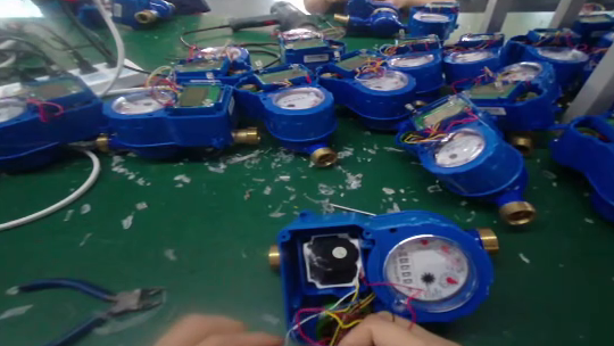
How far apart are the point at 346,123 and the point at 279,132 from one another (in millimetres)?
143

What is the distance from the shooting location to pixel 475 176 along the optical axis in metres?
0.331

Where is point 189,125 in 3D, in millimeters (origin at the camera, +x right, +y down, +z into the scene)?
(-133, -74, 408)

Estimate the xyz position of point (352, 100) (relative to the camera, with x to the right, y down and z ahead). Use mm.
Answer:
(63, -134, 465)

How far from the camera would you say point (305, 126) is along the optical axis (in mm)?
409

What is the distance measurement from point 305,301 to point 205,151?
306 millimetres

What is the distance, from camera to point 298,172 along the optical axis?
1.476 ft

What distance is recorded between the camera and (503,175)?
1.099ft

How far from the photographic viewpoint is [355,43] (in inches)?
31.53

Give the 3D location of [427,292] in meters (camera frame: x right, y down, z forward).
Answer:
(0.085, 0.108, 0.260)

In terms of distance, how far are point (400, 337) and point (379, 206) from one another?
208mm

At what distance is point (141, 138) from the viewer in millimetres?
431

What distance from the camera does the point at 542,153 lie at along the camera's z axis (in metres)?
0.441

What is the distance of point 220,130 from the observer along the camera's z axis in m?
0.412

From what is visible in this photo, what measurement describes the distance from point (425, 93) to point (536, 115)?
0.157m

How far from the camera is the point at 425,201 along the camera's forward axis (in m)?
0.403
